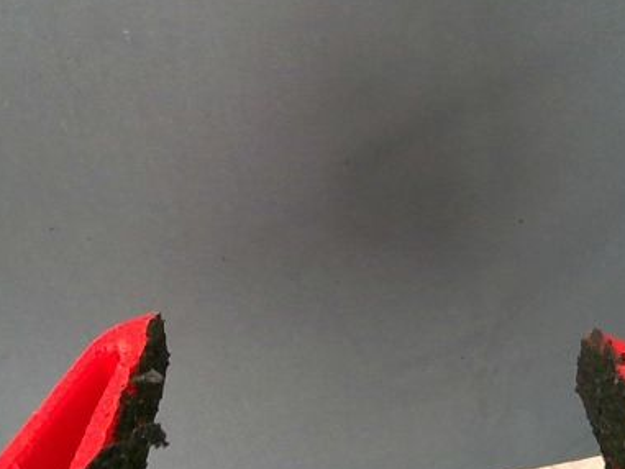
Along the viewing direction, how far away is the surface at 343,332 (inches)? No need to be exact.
12
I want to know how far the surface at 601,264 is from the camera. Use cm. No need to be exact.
30
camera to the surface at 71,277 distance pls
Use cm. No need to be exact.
28
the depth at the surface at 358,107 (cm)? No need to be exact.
26
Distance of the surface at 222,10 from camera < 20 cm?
no
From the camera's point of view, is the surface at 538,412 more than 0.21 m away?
yes
